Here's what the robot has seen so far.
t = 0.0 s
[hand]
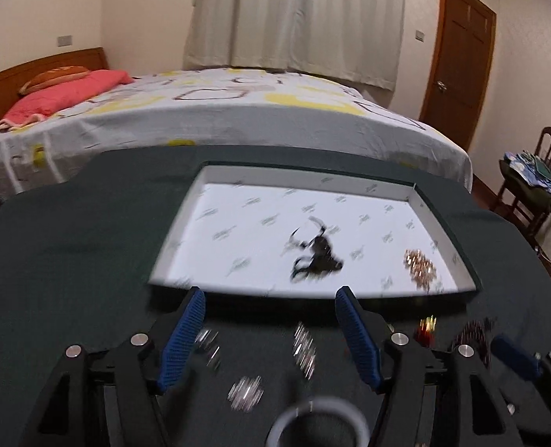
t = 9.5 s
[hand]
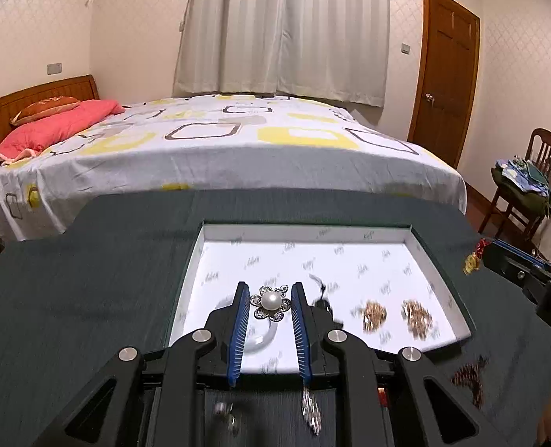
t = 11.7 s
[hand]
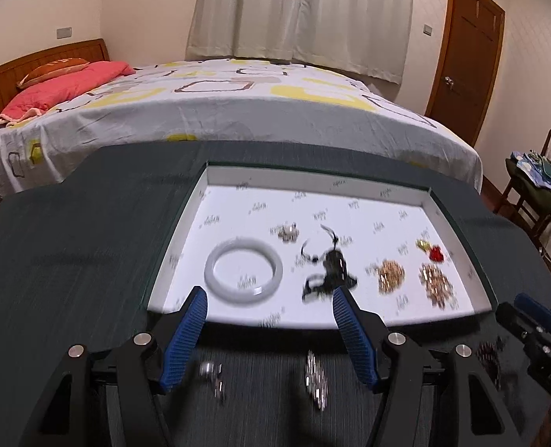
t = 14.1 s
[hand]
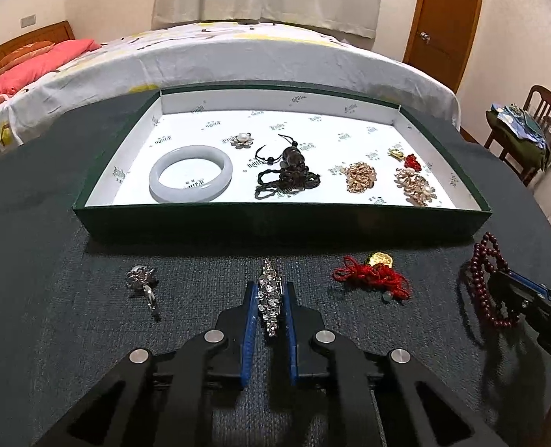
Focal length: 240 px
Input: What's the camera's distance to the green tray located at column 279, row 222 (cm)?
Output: About 14.0 cm
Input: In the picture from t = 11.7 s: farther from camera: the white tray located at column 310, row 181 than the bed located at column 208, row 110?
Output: No
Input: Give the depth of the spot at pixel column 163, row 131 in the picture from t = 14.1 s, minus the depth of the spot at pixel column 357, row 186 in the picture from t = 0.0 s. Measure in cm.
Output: -10.8 cm
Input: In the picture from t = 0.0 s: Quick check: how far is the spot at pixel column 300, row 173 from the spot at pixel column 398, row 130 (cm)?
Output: About 37.1 cm
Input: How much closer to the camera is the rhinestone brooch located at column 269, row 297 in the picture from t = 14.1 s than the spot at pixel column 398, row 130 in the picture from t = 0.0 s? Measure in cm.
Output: 40.3 cm
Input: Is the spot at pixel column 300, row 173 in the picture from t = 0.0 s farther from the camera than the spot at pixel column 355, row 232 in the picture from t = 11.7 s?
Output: Yes
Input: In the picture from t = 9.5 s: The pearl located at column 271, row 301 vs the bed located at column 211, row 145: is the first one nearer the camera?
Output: Yes
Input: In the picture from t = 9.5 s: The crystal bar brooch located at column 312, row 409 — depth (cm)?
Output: About 16.1 cm
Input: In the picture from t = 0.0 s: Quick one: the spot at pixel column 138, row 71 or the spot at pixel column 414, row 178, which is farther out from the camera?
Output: The spot at pixel column 138, row 71
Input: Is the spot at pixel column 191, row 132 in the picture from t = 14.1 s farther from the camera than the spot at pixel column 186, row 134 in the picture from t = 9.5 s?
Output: No
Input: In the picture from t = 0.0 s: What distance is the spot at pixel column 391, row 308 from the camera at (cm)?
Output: About 18.5 cm
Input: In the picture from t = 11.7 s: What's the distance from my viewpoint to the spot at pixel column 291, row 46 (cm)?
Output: About 142.4 cm
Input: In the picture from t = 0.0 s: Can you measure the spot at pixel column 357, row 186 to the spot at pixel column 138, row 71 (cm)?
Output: About 213.7 cm
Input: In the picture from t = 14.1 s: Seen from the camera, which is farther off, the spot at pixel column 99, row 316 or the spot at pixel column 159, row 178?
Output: The spot at pixel column 159, row 178
